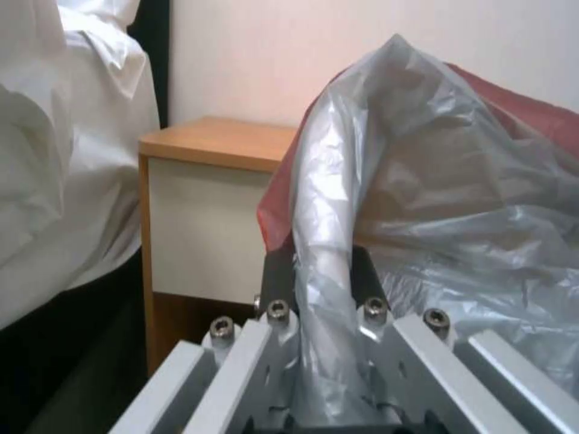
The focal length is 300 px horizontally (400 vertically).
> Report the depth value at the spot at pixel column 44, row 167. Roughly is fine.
232 mm.
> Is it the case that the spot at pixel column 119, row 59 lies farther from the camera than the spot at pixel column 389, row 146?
Yes.
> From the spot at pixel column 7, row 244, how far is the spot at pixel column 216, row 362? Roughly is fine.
234 mm.
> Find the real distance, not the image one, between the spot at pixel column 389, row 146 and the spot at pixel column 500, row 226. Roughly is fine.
76 mm.
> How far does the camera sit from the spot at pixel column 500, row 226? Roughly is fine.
168 mm.
